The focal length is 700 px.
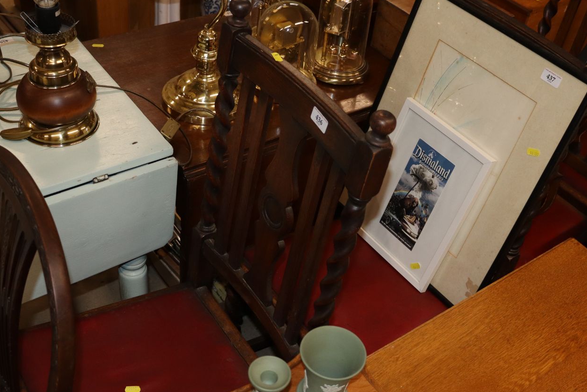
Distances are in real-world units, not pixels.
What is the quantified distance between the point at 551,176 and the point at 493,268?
0.24 metres

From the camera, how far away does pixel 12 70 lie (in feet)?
5.32

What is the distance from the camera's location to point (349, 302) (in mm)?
1470

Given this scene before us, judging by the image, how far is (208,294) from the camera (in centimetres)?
148

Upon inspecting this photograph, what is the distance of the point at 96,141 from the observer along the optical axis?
1.47 metres

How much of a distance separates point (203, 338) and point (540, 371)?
627 millimetres

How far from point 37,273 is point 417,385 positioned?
808 mm

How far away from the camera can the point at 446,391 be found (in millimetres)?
1091

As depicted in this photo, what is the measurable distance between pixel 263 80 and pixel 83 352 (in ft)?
1.99

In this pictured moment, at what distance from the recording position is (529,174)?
130 cm

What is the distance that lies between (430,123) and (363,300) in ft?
1.30

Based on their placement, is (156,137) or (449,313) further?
(156,137)

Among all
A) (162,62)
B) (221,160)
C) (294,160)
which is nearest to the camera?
(294,160)

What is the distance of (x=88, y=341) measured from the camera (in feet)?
4.42

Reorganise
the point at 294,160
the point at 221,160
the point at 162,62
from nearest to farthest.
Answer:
the point at 294,160 < the point at 221,160 < the point at 162,62

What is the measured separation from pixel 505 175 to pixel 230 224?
545 millimetres

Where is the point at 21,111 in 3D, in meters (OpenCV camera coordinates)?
(-0.56, -0.17, 1.49)

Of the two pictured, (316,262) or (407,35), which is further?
(407,35)

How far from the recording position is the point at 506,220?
4.48 ft

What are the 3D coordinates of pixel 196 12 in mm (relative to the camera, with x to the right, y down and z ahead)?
(-421, -798, 3054)

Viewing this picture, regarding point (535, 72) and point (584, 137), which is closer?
point (535, 72)

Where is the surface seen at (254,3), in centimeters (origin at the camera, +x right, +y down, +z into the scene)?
(-11, -53, 193)

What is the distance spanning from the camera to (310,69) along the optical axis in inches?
71.3
